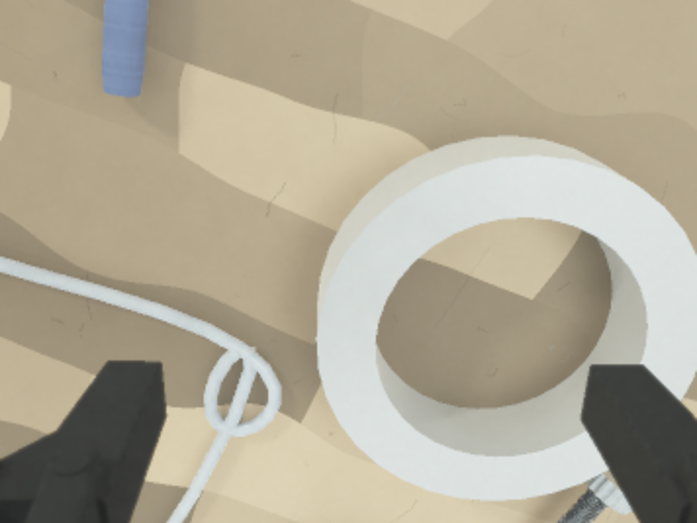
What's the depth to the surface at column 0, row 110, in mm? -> 181 millimeters.
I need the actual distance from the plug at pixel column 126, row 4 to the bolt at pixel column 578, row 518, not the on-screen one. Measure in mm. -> 211 millimeters.
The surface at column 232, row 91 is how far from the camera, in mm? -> 182 millimeters.
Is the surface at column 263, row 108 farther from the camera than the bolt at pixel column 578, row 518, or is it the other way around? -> The bolt at pixel column 578, row 518.
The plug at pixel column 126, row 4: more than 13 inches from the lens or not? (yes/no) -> No.
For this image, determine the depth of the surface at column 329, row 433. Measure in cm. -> 22.7 centimeters.
